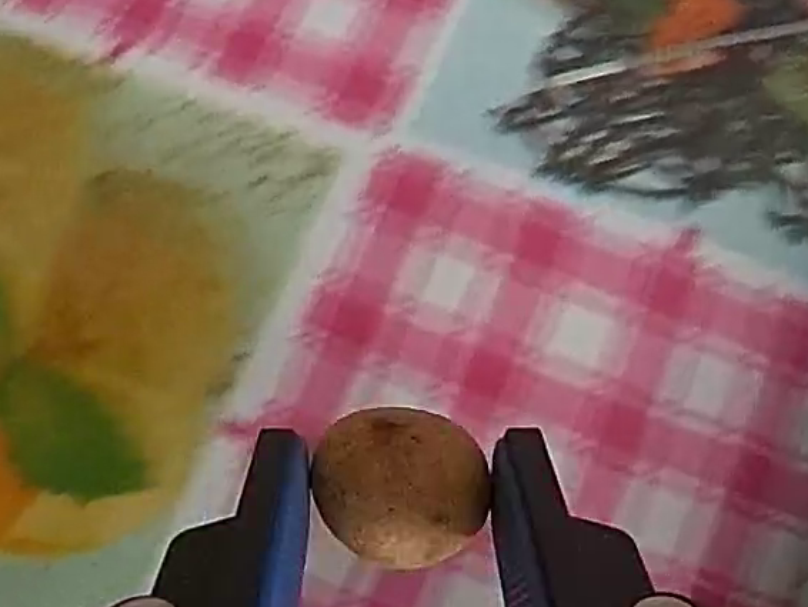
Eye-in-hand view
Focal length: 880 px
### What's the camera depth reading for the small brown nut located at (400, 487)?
Roughly 109 millimeters

